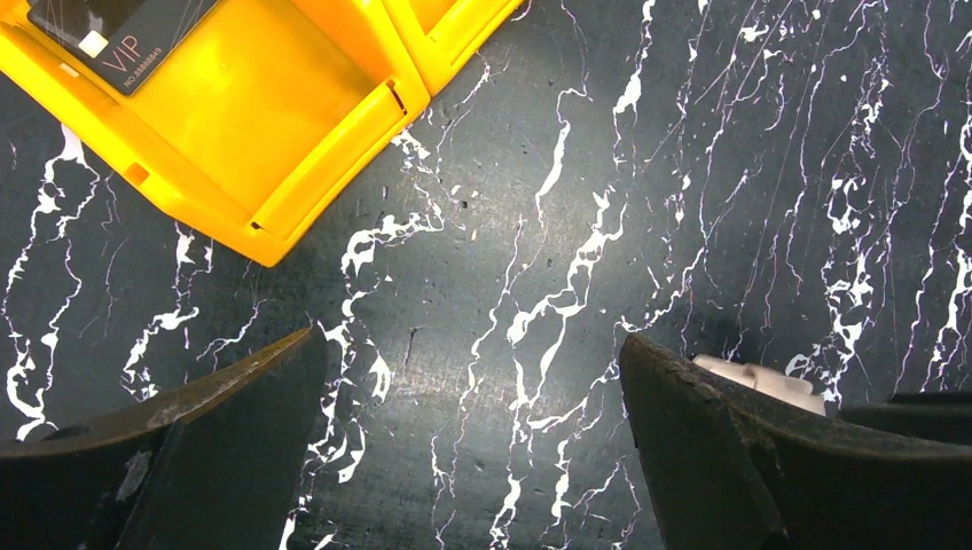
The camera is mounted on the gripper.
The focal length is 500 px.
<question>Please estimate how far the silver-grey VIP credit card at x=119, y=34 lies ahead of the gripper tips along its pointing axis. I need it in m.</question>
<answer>0.167 metres</answer>
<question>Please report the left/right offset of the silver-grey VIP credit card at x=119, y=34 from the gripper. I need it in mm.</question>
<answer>175 millimetres to the left</answer>
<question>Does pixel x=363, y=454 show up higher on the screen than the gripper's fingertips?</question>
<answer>no</answer>
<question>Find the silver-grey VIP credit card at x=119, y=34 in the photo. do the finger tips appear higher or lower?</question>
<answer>lower</answer>
